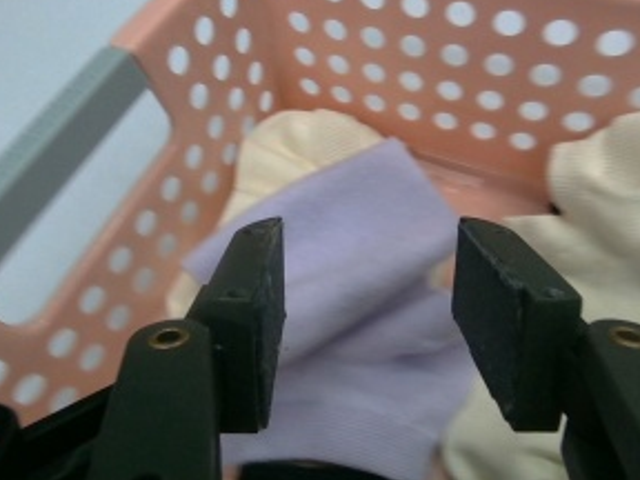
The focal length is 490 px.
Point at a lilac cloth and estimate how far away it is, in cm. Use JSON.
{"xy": [376, 370], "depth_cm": 15.6}
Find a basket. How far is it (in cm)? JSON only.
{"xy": [485, 61], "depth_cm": 15.9}
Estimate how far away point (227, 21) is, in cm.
16.8
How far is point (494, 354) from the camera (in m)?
0.084
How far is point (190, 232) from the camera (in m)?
0.181
